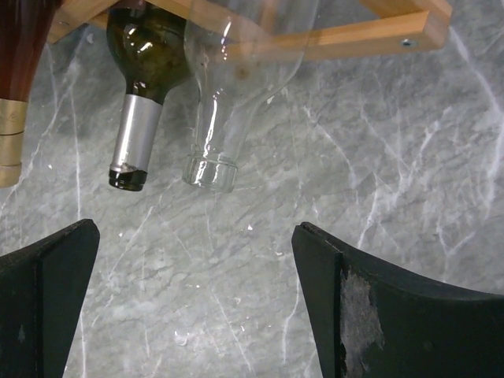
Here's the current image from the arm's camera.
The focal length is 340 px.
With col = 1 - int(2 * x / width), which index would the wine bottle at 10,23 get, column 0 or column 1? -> column 1
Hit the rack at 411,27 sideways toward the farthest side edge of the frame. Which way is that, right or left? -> left
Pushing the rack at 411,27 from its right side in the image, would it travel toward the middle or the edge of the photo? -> the middle
